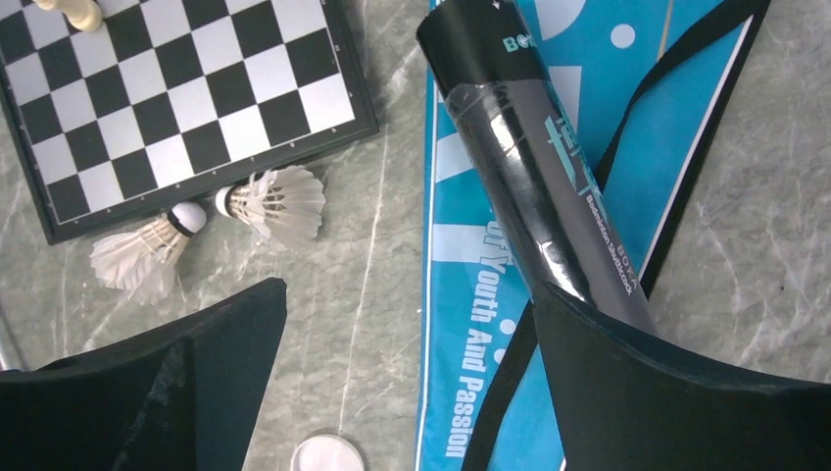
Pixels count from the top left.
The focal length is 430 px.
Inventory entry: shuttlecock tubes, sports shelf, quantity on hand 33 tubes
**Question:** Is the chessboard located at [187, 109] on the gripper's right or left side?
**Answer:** I'm going with left.

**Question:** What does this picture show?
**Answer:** A robot gripper's view of a checkered board, two shuttlecocks, and a black tube resting on a blue bag.

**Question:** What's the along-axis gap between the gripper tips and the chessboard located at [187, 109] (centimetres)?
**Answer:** It's 21.2 centimetres.

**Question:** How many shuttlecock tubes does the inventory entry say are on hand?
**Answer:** 33 tubes

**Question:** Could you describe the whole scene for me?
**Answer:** Games and sports items are laid out on a grey, marble-patterned surface. A black and white checkered board sits at the upper left with two feathered shuttlecocks beside it, while a black tube lies across a blue bag with a black strap on the right. Two dark gripper jaws reach in from the bottom corners.

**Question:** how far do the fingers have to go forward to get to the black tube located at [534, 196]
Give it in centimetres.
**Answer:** About 9.7 centimetres along the axis.

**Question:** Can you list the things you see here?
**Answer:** Checkered board, shuttlecocks, black tube, blue bag, gripper jaws

